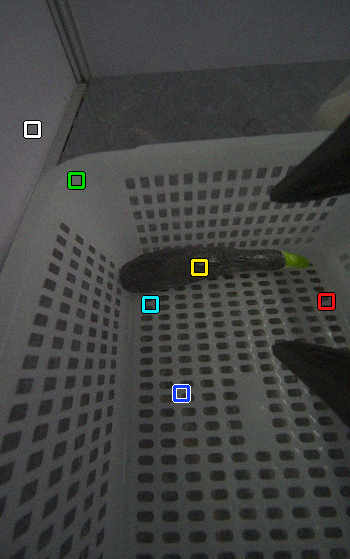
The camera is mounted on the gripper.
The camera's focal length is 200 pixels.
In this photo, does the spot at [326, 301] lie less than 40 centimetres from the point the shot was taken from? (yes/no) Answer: Yes.
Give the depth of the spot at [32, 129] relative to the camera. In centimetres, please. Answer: 31.3
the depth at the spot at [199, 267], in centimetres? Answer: 17.6
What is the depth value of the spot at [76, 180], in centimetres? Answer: 13.4
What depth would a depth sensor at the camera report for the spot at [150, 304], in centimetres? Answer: 19.3
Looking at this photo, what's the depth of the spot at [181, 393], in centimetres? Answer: 15.8
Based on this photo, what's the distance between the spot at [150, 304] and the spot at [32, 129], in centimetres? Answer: 34.3
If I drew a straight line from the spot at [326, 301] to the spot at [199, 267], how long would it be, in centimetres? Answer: 11.7
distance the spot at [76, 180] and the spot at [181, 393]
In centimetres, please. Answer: 17.4
